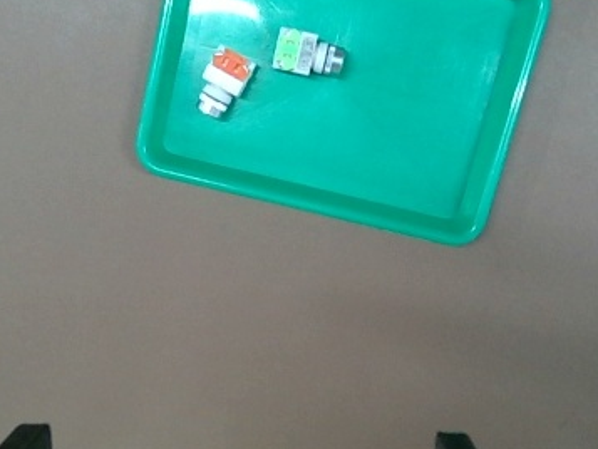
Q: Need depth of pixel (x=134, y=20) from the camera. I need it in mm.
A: 603 millimetres or so.
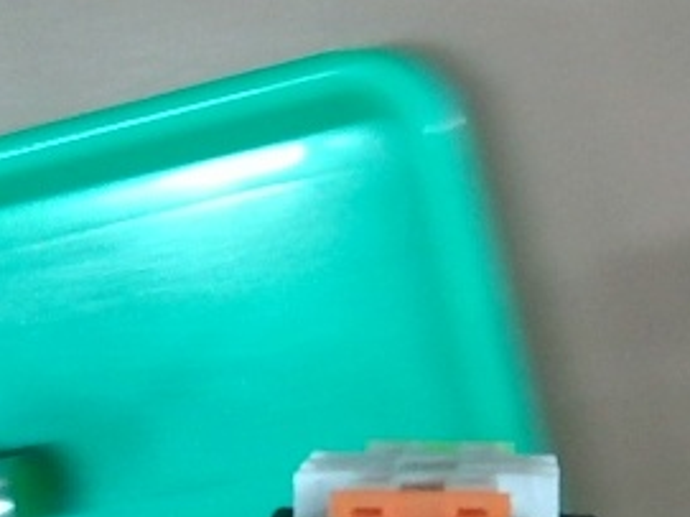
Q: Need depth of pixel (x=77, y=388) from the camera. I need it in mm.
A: 345 millimetres or so.
